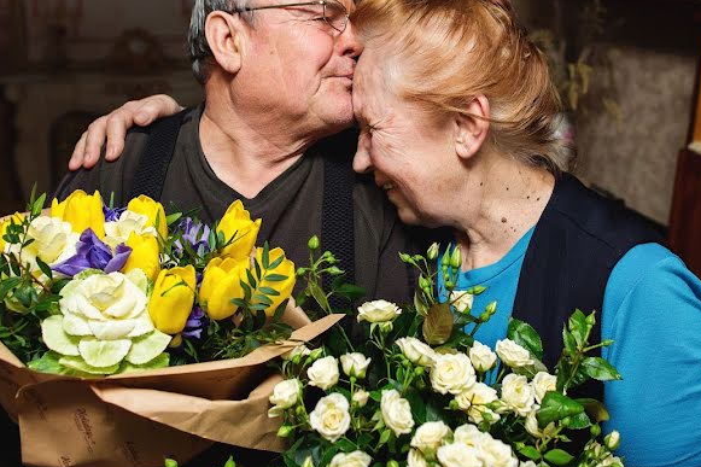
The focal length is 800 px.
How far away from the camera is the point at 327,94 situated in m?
1.42

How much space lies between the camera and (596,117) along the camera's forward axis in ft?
13.5

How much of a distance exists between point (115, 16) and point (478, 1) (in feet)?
16.0

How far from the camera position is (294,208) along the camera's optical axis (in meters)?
1.51

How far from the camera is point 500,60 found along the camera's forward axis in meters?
1.22

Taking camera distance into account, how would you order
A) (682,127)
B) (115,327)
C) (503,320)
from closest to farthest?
(115,327), (503,320), (682,127)

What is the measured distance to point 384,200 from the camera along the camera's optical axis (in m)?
1.48

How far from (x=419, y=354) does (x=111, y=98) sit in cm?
497

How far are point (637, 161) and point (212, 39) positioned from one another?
9.29 feet

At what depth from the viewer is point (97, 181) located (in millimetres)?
1556

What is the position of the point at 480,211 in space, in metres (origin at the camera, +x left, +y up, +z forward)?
(-0.21, 0.04, 1.31)

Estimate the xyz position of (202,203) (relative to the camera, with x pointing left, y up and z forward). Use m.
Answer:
(0.28, 0.06, 1.51)

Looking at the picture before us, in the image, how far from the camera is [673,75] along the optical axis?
3541 mm

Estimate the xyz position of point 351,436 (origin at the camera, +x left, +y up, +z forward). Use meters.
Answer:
(0.00, -0.22, 0.90)

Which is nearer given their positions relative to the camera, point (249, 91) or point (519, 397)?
point (519, 397)

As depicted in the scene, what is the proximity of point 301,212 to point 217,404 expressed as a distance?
653 millimetres

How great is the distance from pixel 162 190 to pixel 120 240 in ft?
1.78

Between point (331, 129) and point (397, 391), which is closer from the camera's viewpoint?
point (397, 391)

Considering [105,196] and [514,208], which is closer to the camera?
[514,208]

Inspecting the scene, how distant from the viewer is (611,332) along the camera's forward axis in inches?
44.4

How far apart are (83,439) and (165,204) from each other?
628 mm

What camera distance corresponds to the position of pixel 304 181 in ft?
5.02

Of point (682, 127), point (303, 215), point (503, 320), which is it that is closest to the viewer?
point (503, 320)
